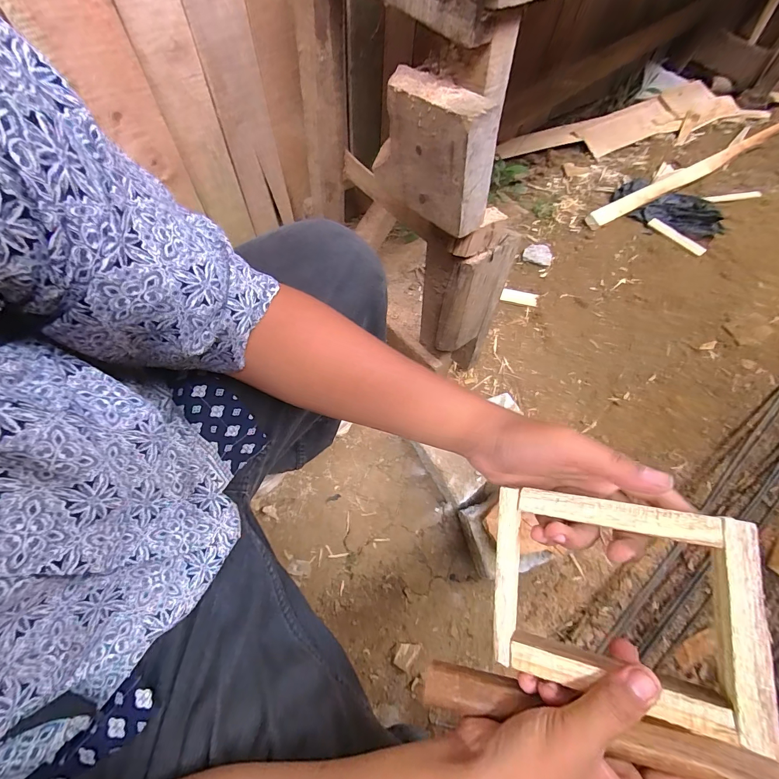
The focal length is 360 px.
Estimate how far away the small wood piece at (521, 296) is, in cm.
90.9
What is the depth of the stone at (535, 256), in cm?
95.1
